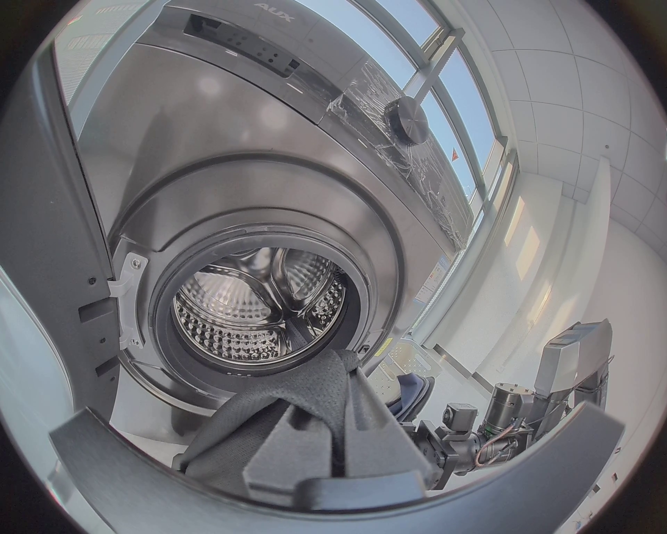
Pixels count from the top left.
Could you estimate how far the steel drum at [257, 305] is from the camera? 52.7 cm.
Please determine how far apart the spot at [367, 357] and the steel drum at [257, 305] are. 35.6 cm.
What depth does the camera see the spot at [183, 252] at? 14.2 cm.
Tell me which of the spot at [446, 356] and the spot at [199, 398] sits nearer to the lens. The spot at [199, 398].
How far into the scene is the spot at [266, 251], counting from the camera? 46.4 cm.
The spot at [347, 263] is how far from the camera? 23.0 cm.
Estimate the real-world distance between the spot at [347, 263] and the spot at [183, 252]. 18.4 cm.
The spot at [367, 357] — depth? 36.6 cm.
